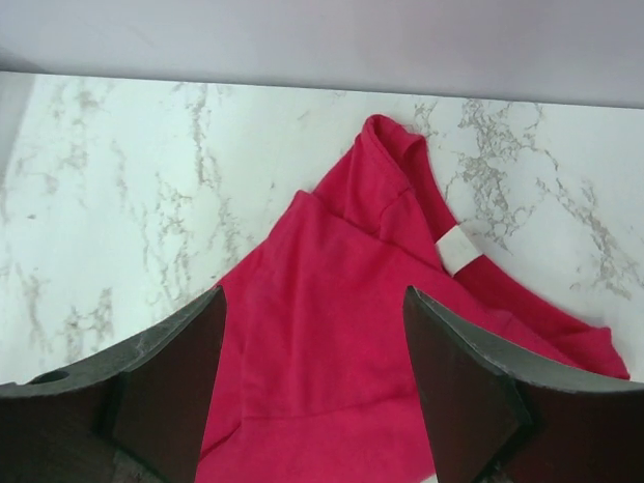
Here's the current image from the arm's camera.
Report the depth value at the spot at pixel 27,116. Measure in millimeters.
Answer: 484 millimetres
Report the depth value at the spot at pixel 172,123. Measure in millimeters.
Answer: 402 millimetres
Report the depth value at the spot at pixel 202,250. Measure in millimeters.
Answer: 366 millimetres
Report the depth value at the spot at pixel 332,162. Measure in millimeters.
Answer: 336 millimetres
Report the depth value at the spot at pixel 126,400. Measure in millimeters.
Answer: 73 millimetres
Report the depth value at the spot at pixel 478,129. Measure in millimeters.
Answer: 300 millimetres
Guess how far the spot at pixel 469,398 is from the lens. Measure in millimeters.
Answer: 87 millimetres
